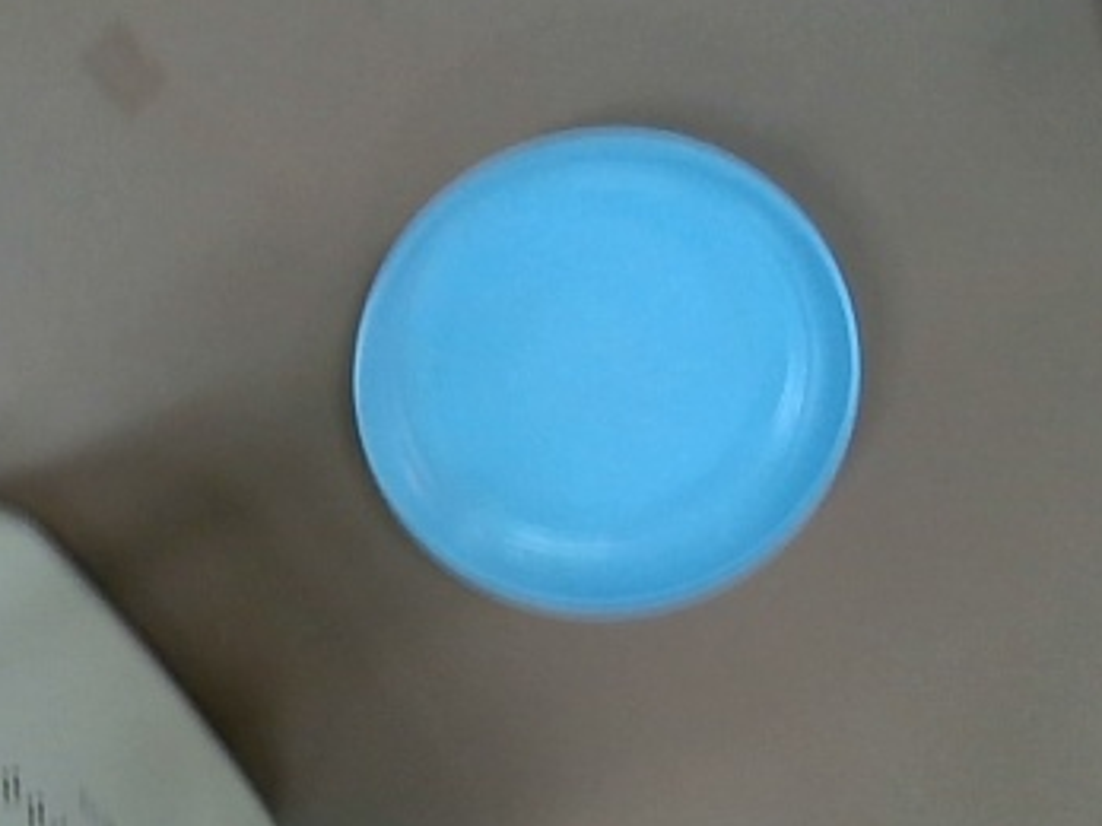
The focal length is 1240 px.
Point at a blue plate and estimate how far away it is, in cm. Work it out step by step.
Position in the image: (608, 344)
Edge pixels: (357, 371), (859, 371)
Apparent span = 859 − 357 = 502 px
Actual span ≈ 19.9 cm
Depth = focal length × actual span / apparent span = 1240 × 19.9 / 502 = 49.2 cm
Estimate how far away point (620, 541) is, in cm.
52.9
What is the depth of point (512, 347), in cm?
50.2
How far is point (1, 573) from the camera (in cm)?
50.6
